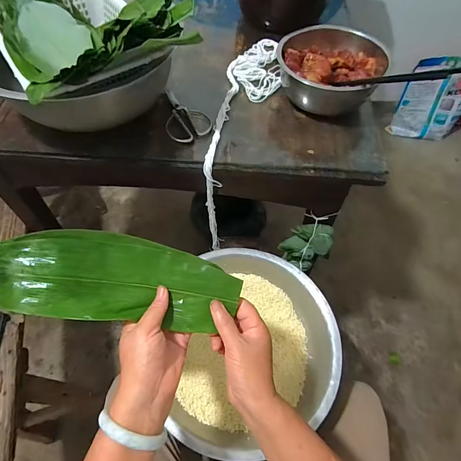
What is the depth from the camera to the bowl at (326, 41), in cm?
57.8
